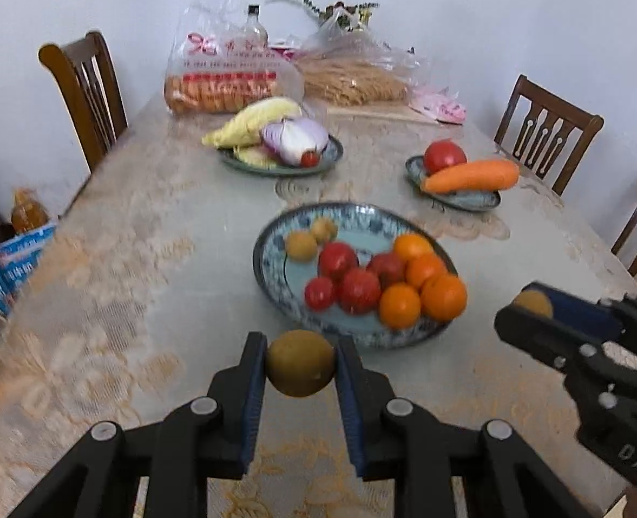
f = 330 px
A straight line from the big blue plate at 273,235 to the bench at 138,278 would be 124 mm long.
The z-distance from the camera to the bench at 138,278 is 248 mm.
Ranking the brown fruit at 301,363 and the big blue plate at 273,235 by depth, the farther comes out as the big blue plate.
The distance from the camera to the point at 414,395 is 207 mm.
The depth of the point at 479,443 is 65 mm.
